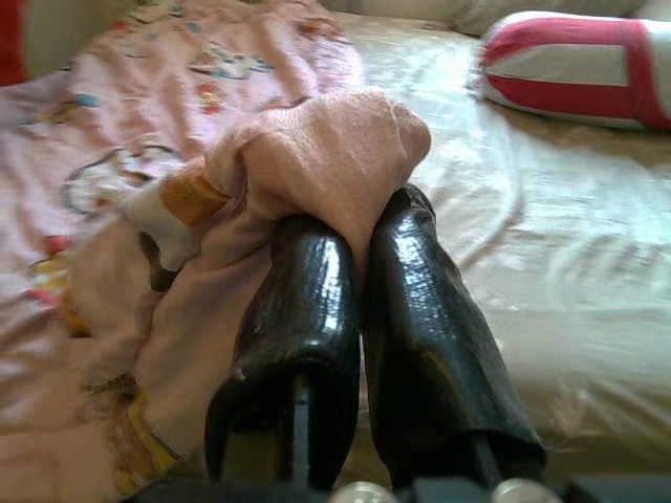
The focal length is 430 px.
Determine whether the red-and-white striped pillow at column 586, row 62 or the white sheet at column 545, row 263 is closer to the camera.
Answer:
the white sheet
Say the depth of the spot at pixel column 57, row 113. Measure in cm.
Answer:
77.1 cm
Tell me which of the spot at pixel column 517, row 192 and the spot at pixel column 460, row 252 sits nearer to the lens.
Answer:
the spot at pixel column 460, row 252
